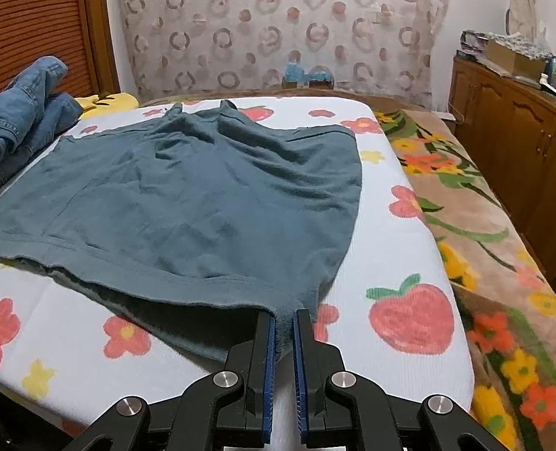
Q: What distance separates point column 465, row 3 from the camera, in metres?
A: 1.436 m
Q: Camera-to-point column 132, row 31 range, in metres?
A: 1.814 m
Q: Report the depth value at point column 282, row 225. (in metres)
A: 0.190 m
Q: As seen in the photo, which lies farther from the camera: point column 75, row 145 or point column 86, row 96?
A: point column 86, row 96
